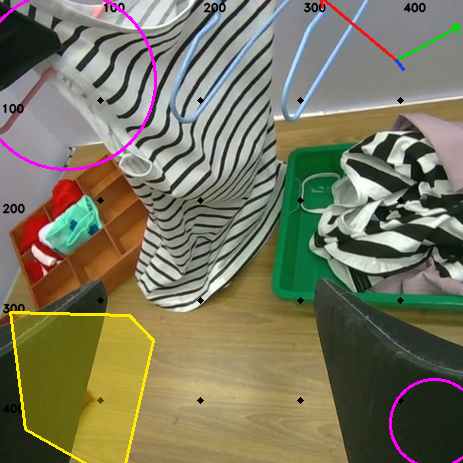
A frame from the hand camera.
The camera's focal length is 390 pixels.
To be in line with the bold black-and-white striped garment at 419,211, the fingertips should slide 9.5 in to the right.
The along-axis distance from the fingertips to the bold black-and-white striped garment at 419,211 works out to 9.5 in.
